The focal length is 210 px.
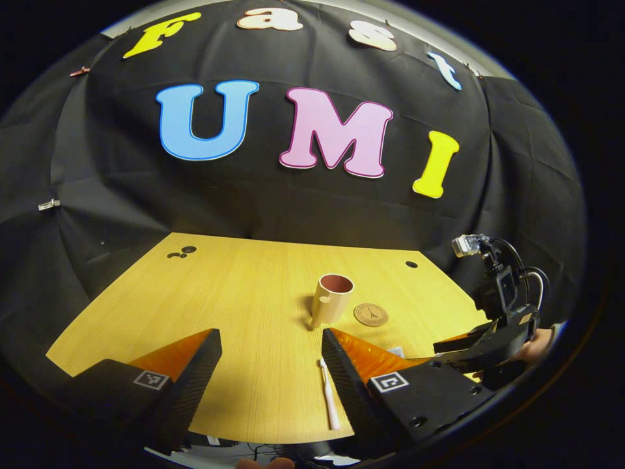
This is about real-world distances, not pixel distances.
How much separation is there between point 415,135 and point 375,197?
318 mm

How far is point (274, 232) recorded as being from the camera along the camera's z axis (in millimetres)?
768

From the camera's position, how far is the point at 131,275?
0.415 m

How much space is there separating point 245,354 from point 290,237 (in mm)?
535

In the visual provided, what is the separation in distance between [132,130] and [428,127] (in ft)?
3.406

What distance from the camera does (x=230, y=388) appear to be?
0.739 feet

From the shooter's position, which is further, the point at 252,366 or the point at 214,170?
the point at 214,170

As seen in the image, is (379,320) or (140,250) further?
(140,250)

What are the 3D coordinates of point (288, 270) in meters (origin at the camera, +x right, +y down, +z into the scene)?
(-0.069, 0.123, 0.613)

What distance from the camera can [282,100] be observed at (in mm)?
503

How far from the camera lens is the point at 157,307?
34.5 centimetres

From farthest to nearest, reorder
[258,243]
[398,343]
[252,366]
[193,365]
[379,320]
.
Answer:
[258,243], [379,320], [398,343], [252,366], [193,365]

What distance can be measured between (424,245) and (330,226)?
19.00 inches

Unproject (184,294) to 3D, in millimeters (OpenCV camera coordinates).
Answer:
(-303, 167, 415)

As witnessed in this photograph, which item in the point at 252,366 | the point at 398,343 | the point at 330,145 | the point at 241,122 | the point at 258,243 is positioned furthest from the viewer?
the point at 258,243

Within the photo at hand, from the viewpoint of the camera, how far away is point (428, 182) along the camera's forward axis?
710 mm

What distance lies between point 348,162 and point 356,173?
0.169ft

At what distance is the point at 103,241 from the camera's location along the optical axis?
18.64 inches

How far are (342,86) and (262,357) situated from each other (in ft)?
2.720

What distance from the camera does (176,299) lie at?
39.1cm

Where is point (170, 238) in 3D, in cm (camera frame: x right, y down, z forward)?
(-54.6, 1.3, 67.2)

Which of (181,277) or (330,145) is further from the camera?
(330,145)

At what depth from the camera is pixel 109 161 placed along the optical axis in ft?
1.372
